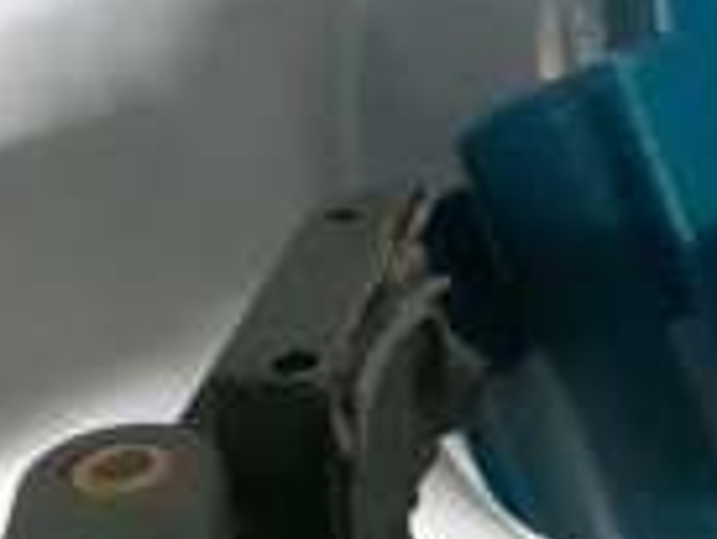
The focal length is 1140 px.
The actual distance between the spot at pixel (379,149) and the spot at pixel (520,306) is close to 6.6 cm.
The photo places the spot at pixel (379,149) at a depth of 15.3 cm.
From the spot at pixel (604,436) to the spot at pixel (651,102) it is 2.7 cm.
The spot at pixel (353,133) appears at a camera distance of 15.6 cm.
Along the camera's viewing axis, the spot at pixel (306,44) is 15.4 cm out.
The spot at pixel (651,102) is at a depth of 8.0 cm.
